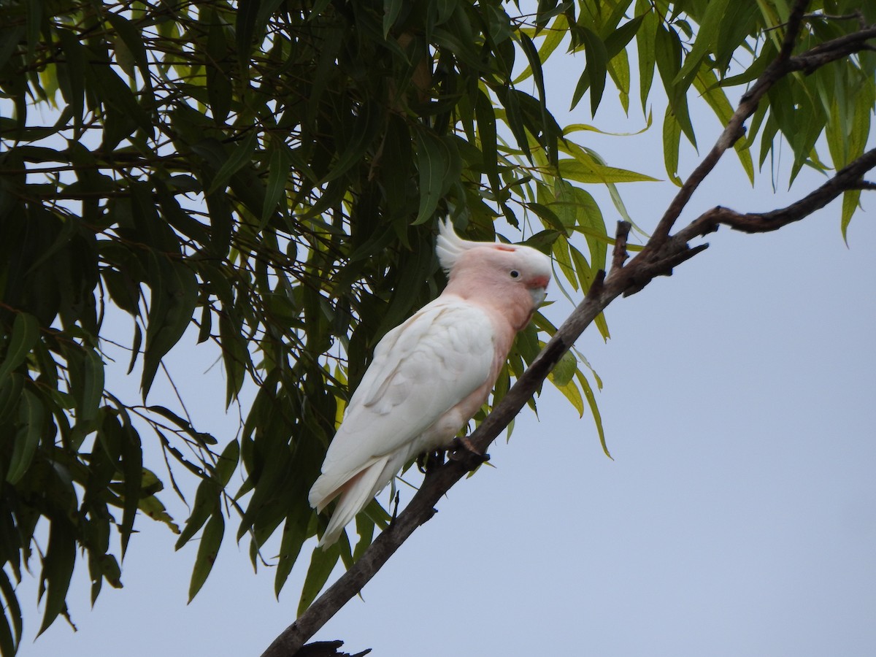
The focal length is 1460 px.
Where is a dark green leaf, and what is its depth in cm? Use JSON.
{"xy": [26, 435], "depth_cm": 145.5}
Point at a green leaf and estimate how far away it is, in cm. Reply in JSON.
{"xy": [166, 311], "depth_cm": 151.7}
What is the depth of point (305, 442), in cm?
171.1
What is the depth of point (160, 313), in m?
1.512
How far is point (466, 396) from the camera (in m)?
1.493
